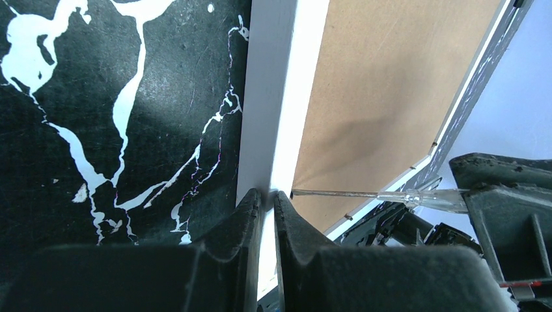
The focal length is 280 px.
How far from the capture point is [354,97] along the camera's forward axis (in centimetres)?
17.7

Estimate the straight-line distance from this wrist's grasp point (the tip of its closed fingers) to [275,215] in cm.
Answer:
4.0

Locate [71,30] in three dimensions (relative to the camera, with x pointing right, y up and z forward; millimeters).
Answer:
(-56, 36, 78)

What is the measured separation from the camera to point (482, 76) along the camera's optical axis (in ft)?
1.71

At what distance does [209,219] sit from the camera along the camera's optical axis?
0.16 metres

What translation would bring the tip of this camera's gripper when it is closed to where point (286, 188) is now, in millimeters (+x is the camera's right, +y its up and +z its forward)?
(11, 2, 3)

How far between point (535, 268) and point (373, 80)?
139 mm

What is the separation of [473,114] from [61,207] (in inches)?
31.98

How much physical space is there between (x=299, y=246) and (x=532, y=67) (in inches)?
30.73

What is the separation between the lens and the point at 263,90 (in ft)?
0.40

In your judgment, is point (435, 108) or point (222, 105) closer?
point (222, 105)

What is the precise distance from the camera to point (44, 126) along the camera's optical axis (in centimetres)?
8.4

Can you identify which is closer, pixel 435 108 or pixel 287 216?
pixel 287 216

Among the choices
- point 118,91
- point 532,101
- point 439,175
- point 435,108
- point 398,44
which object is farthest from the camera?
point 439,175

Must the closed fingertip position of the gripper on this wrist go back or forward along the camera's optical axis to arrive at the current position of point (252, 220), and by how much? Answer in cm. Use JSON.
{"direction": "back", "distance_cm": 5.1}

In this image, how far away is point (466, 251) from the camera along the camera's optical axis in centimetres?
3.4

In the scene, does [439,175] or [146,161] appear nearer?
[146,161]

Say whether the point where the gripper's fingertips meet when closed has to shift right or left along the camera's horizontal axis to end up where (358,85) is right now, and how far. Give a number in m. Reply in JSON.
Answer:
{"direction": "right", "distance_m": 0.056}

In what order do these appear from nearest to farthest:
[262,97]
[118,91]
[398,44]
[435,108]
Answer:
1. [118,91]
2. [262,97]
3. [398,44]
4. [435,108]

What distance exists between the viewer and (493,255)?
0.15 metres

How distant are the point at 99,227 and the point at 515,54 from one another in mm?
815

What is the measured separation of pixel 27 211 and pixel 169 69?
0.07 metres

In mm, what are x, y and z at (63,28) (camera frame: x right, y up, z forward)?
(-57, 36, 77)

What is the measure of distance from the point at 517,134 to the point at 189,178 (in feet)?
2.52

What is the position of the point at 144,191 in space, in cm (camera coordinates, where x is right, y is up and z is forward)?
(-5.4, -1.4, 12.0)

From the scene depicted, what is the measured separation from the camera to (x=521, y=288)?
164mm

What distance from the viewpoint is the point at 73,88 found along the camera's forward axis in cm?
8.5
